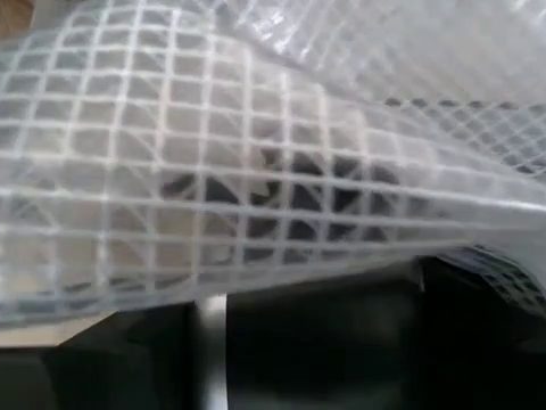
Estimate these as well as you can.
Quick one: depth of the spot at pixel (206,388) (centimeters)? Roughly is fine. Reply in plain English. The z-distance from the camera to the spot at pixel (206,388) is 8 centimeters.
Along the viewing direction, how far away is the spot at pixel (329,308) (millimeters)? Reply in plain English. From where the picture was taken, the spot at pixel (329,308) is about 85 millimeters away.
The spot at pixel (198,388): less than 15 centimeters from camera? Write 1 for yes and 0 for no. 1
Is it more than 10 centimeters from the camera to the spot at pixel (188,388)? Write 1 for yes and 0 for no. 0
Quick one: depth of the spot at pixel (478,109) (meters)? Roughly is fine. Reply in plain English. From the lens, the spot at pixel (478,109) is about 0.09 meters away.
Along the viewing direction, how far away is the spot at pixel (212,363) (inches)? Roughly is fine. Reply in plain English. In camera coordinates, the spot at pixel (212,363) has a depth of 3 inches.
